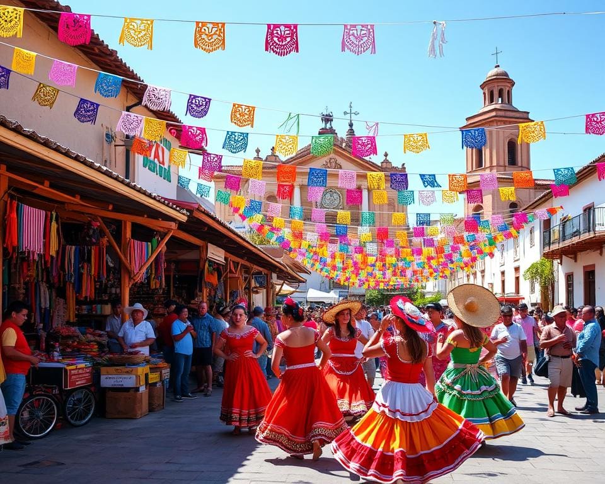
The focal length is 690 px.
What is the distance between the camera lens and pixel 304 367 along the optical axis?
7.08m

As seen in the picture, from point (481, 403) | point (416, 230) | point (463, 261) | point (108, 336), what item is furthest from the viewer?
point (463, 261)

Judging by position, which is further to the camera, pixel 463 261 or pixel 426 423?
pixel 463 261

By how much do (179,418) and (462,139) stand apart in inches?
285

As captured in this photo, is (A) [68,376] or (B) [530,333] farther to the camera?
(B) [530,333]

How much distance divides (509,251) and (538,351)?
89.9ft

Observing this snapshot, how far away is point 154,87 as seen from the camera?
1027cm

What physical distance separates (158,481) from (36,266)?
16.3 ft

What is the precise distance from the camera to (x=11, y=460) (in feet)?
22.5

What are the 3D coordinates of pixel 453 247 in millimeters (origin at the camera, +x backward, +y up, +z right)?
(-30812, -268, 6746)

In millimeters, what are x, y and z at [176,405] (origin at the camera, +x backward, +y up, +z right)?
(-10938, -2595, -2005)

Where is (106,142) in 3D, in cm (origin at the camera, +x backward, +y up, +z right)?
(-1581, 228, -449)

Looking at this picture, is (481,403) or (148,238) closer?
(481,403)

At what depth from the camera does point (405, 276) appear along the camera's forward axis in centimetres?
4025

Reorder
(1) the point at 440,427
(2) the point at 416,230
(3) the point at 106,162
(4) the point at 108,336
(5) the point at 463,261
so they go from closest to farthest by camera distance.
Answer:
1. (1) the point at 440,427
2. (4) the point at 108,336
3. (3) the point at 106,162
4. (2) the point at 416,230
5. (5) the point at 463,261

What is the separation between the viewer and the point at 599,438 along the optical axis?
830 cm

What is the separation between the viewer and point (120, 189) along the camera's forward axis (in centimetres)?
839

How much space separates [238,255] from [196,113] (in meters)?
10.9

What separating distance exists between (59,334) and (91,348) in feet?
1.79

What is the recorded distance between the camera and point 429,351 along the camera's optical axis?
6477 mm

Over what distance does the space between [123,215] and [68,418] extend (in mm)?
3357

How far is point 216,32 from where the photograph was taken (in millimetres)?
8805

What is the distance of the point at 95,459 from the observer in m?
6.96
